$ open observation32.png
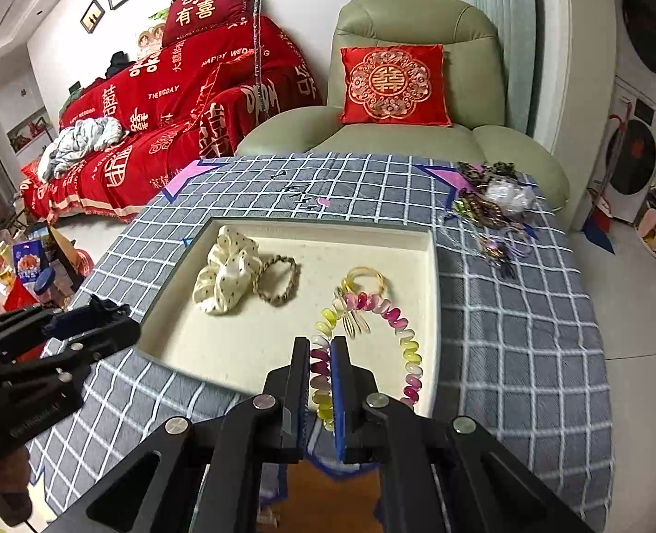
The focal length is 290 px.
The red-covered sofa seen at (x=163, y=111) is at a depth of 141 cm.
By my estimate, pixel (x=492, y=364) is 22 cm from the camera.
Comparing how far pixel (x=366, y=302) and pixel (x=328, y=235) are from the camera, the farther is pixel (x=328, y=235).
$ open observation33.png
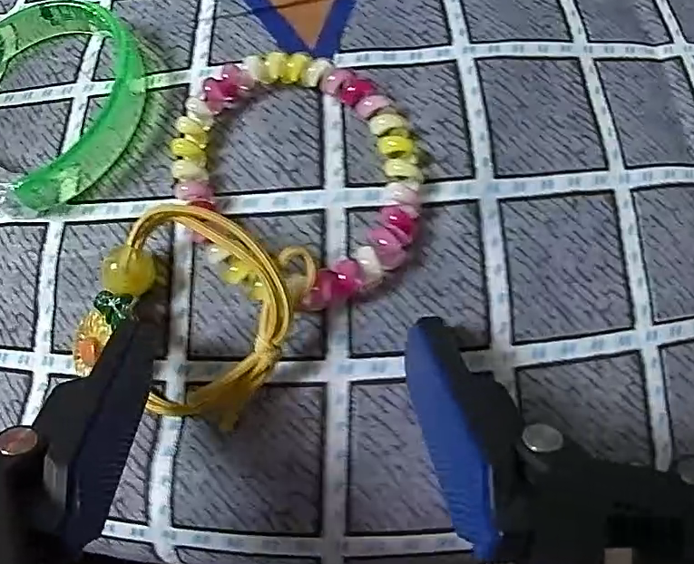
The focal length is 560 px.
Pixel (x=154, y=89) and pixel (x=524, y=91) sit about 11 cm from each other.
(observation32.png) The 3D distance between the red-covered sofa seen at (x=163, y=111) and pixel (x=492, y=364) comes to 202 cm.
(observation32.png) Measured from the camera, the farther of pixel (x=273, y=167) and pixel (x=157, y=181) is pixel (x=157, y=181).
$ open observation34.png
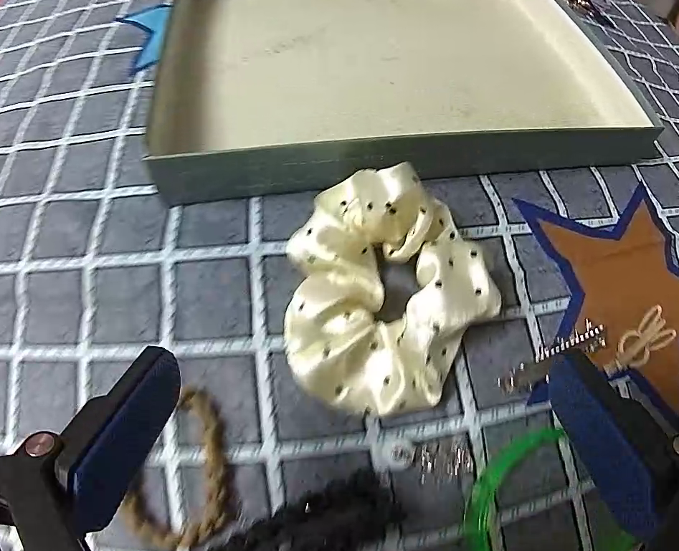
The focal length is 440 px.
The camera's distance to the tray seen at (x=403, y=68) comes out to 25 cm.
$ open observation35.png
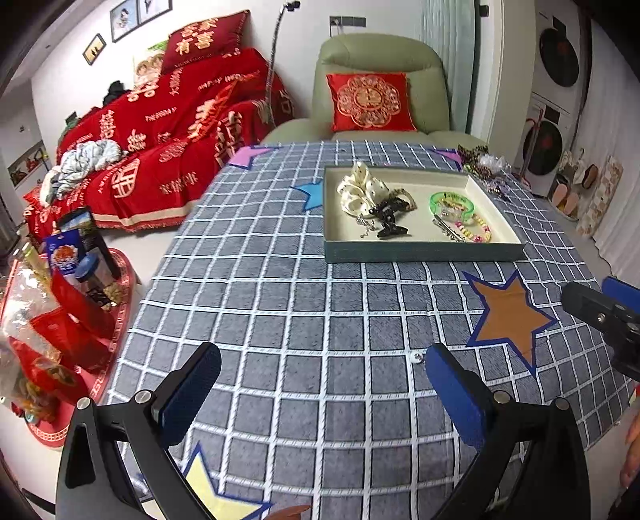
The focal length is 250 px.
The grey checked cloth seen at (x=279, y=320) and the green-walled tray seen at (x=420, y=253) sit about 18 cm from each other.
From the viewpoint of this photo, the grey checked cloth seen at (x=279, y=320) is 25 cm away.
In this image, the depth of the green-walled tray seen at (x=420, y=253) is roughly 28 cm.
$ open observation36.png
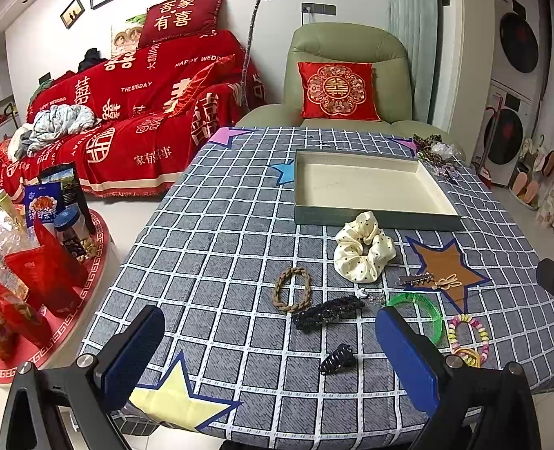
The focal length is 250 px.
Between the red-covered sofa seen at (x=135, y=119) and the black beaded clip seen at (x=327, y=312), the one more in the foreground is the black beaded clip.
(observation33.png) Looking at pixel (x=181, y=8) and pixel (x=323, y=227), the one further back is pixel (x=181, y=8).
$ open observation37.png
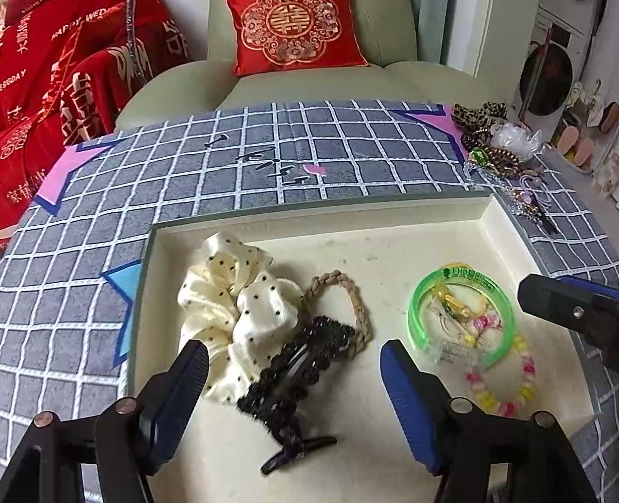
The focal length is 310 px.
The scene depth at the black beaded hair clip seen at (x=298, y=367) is 16 cm.
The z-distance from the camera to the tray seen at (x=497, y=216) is 24 cm.
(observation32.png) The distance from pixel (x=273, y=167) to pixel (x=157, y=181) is 96 cm.
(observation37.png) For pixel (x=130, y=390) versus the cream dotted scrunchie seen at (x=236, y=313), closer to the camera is pixel (x=130, y=390).
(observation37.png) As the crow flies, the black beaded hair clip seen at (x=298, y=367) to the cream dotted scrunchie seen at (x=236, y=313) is 5 cm.
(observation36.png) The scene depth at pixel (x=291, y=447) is 16 cm.
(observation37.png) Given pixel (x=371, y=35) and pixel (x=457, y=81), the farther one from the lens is pixel (x=371, y=35).
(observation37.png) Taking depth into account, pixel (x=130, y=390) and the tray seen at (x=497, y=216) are 30 cm apart.
